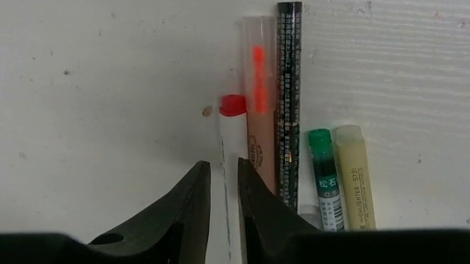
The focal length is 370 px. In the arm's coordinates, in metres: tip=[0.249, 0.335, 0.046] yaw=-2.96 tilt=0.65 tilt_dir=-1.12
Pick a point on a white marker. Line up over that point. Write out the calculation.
White marker: pixel (224, 166)
Where the gripper would land: (230, 157)
Gap right in the picture ≈ -0.003 m
Gap up in the picture ≈ -0.006 m
Picture right, in the arm's axes = (cos(yaw), sin(yaw)) = (cos(-2.96), sin(-2.96)) = (-0.984, -0.181)
Picture up, in the arm's axes = (-sin(yaw), cos(yaw)) = (0.181, -0.984)
Move = gap right × picture right + gap up × picture up = -0.003 × (-0.984, -0.181) + (-0.006) × (0.181, -0.984) = (0.002, 0.006) m
Goal = tip + move = (0.249, 0.335) + (0.002, 0.006) = (0.251, 0.341) m
Distance to move = √(0.002² + 0.006²) = 0.006 m
Already lined up (within 0.02 m)? 0.006 < 0.02, so yes
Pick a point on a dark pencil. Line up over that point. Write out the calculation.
Dark pencil: pixel (289, 81)
Where the gripper would land: (230, 157)
Gap right in the picture ≈ 0.026 m
Gap up in the picture ≈ 0.034 m
Picture right, in the arm's axes = (cos(yaw), sin(yaw)) = (cos(-2.96), sin(-2.96)) = (-0.984, -0.181)
Picture up, in the arm's axes = (-sin(yaw), cos(yaw)) = (0.181, -0.984)
Move = gap right × picture right + gap up × picture up = 0.026 × (-0.984, -0.181) + 0.034 × (0.181, -0.984) = (-0.019, -0.038) m
Goal = tip + move = (0.249, 0.335) + (-0.019, -0.038) = (0.230, 0.297) m
Distance to move = √((-0.019)² + (-0.038)²) = 0.042 m
Already lined up (within 0.02 m)? 0.042 ≥ 0.02, so no
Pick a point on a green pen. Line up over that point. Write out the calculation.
Green pen: pixel (323, 173)
Where the gripper would land: (230, 157)
Gap right in the picture ≈ 0.041 m
Gap up in the picture ≈ -0.006 m
Picture right, in the arm's axes = (cos(yaw), sin(yaw)) = (cos(-2.96), sin(-2.96)) = (-0.984, -0.181)
Picture up, in the arm's axes = (-sin(yaw), cos(yaw)) = (0.181, -0.984)
Move = gap right × picture right + gap up × picture up = 0.041 × (-0.984, -0.181) + (-0.006) × (0.181, -0.984) = (-0.041, -0.002) m
Goal = tip + move = (0.249, 0.335) + (-0.041, -0.002) = (0.208, 0.333) m
Distance to move = √((-0.041)² + (-0.002)²) = 0.041 m
Already lined up (within 0.02 m)? 0.041 ≥ 0.02, so no
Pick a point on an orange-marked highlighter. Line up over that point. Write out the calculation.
Orange-marked highlighter: pixel (257, 81)
Where the gripper would land: (230, 157)
Gap right in the picture ≈ 0.012 m
Gap up in the picture ≈ 0.033 m
Picture right, in the arm's axes = (cos(yaw), sin(yaw)) = (cos(-2.96), sin(-2.96)) = (-0.984, -0.181)
Picture up, in the arm's axes = (-sin(yaw), cos(yaw)) = (0.181, -0.984)
Move = gap right × picture right + gap up × picture up = 0.012 × (-0.984, -0.181) + 0.033 × (0.181, -0.984) = (-0.006, -0.035) m
Goal = tip + move = (0.249, 0.335) + (-0.006, -0.035) = (0.243, 0.300) m
Distance to move = √((-0.006)² + (-0.035)²) = 0.036 m
Already lined up (within 0.02 m)? 0.036 ≥ 0.02, so no
